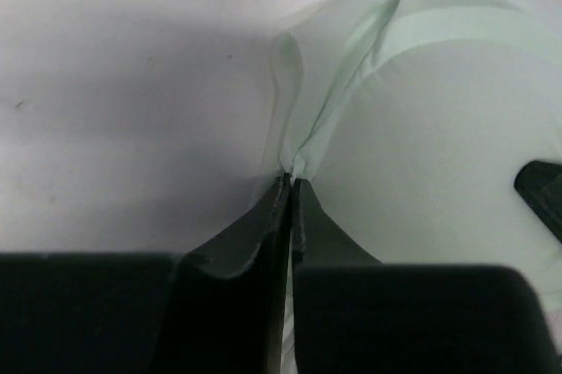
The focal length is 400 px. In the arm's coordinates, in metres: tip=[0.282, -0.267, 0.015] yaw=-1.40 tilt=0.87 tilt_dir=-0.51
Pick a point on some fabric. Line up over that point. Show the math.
Fabric: at (440, 74)
Spot straight below the gripper: (283, 180)
Error right in the picture: about 0.066 m
Error up in the picture: about 0.039 m
Picture right, in the arm's axes = (cos(yaw), sin(yaw)) = (cos(-1.40), sin(-1.40)) = (0.170, -0.985)
Picture up, in the arm's axes = (-sin(yaw), cos(yaw)) = (0.985, 0.170)
Move = error right * picture right + error up * picture up = 0.066 * (0.170, -0.985) + 0.039 * (0.985, 0.170) = (0.050, -0.058) m
New position = tip + move = (0.282, -0.267) + (0.050, -0.058) = (0.332, -0.325) m
Length of the move = sqrt(0.050^2 + (-0.058)^2) = 0.077 m
Lined up already (within 0.02 m)? 0.077 >= 0.02, so no
